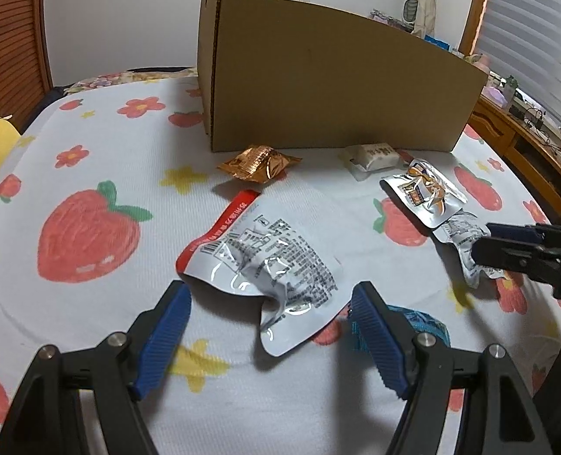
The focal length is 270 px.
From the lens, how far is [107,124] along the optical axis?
0.678ft

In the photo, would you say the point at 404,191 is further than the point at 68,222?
Yes

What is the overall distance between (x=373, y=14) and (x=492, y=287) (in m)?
2.328

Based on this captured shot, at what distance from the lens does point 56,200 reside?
137 mm

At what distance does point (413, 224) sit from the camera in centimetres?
18.1

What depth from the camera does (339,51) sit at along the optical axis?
152mm

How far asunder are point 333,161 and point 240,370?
17.4 centimetres

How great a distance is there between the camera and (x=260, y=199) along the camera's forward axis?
15.3cm

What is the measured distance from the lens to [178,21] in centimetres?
131.3

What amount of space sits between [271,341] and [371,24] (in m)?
0.202

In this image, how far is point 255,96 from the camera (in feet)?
0.547

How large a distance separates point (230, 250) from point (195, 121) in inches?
6.16

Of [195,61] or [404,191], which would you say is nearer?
[404,191]

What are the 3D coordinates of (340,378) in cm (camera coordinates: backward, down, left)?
(-10.4, 6.8, -2.7)

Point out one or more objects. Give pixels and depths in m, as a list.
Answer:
- cardboard box [332, 79]: 0.170 m

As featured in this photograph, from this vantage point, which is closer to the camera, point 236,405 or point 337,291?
point 236,405

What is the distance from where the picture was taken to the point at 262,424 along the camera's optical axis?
0.281 feet

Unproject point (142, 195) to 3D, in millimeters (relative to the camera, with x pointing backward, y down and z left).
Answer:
(-155, -20, 89)
